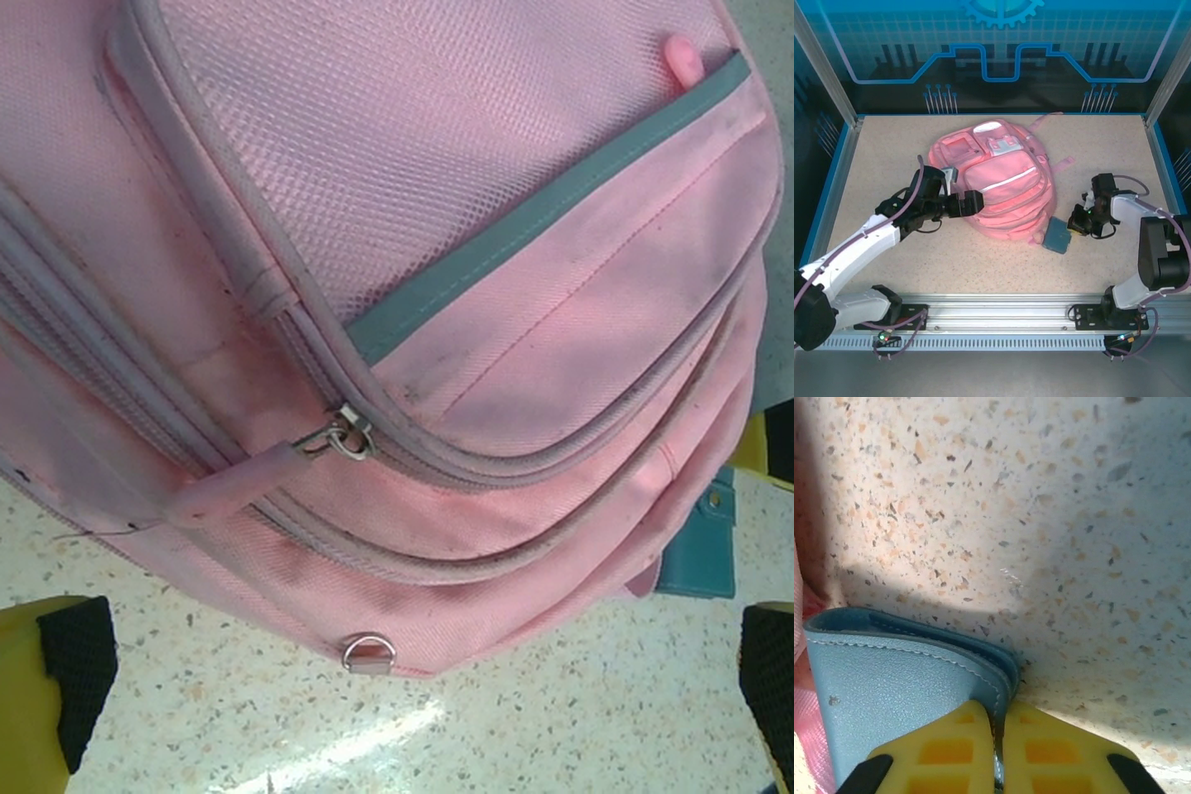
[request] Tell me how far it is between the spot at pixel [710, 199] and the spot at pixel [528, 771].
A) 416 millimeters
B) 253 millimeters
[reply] B) 253 millimeters
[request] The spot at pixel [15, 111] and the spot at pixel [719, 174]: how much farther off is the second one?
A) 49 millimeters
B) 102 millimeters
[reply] B) 102 millimeters
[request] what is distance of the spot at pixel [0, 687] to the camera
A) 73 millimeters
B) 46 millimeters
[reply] A) 73 millimeters
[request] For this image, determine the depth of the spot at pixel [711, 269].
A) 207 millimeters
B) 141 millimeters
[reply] A) 207 millimeters
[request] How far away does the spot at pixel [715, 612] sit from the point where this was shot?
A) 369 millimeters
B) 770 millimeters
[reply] A) 369 millimeters
